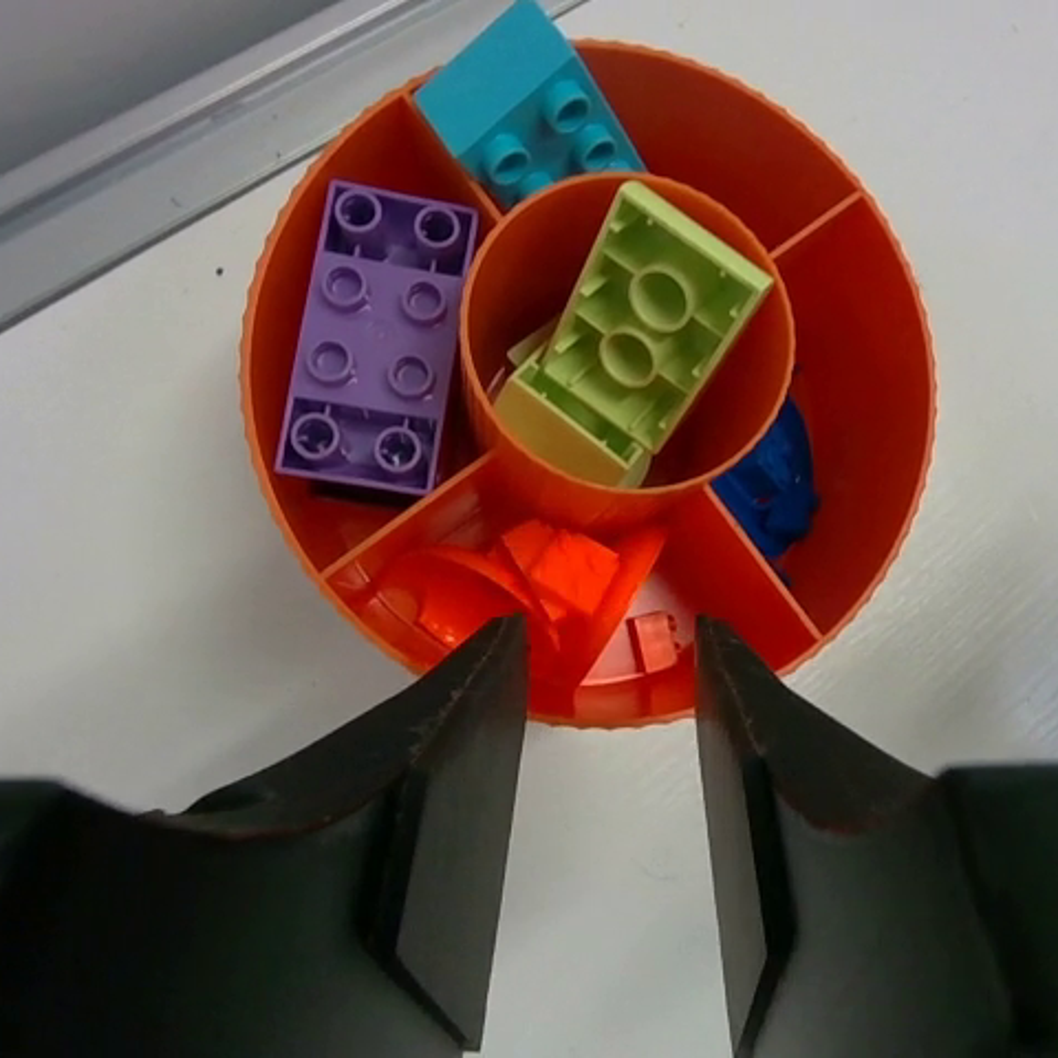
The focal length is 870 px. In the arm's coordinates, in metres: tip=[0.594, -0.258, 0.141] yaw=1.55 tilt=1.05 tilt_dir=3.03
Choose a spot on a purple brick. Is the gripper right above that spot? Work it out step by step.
Purple brick: pixel (375, 358)
Spot straight below the gripper: (578, 650)
Gap right in the image ≈ -0.044 m
Gap up in the image ≈ 0.058 m
Image right, in the arm's axes = (cos(yaw), sin(yaw)) = (cos(1.55), sin(1.55)) = (0.021, 1.000)
Image up, in the arm's axes = (-sin(yaw), cos(yaw)) = (-1.000, 0.021)
Move = gap right · image right + gap up · image up = -0.044 · (0.021, 1.000) + 0.058 · (-1.000, 0.021) = (-0.059, -0.043) m
New position = tip + move = (0.594, -0.258) + (-0.059, -0.043) = (0.535, -0.301) m
Distance to move = √((-0.059)² + (-0.043)²) = 0.073 m
Lined up (within 0.02 m)? 0.073 ≥ 0.02, so no
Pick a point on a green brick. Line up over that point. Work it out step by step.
Green brick: pixel (664, 298)
Spot straight below the gripper: (578, 650)
Gap right in the image ≈ 0.012 m
Gap up in the image ≈ 0.065 m
Image right, in the arm's axes = (cos(yaw), sin(yaw)) = (cos(1.55), sin(1.55)) = (0.021, 1.000)
Image up, in the arm's axes = (-sin(yaw), cos(yaw)) = (-1.000, 0.021)
Move = gap right · image right + gap up · image up = 0.012 · (0.021, 1.000) + 0.065 · (-1.000, 0.021) = (-0.065, 0.013) m
New position = tip + move = (0.594, -0.258) + (-0.065, 0.013) = (0.529, -0.245) m
Distance to move = √((-0.065)² + 0.013²) = 0.066 m
Lined up before the move (within 0.02 m)? 0.066 ≥ 0.02, so no
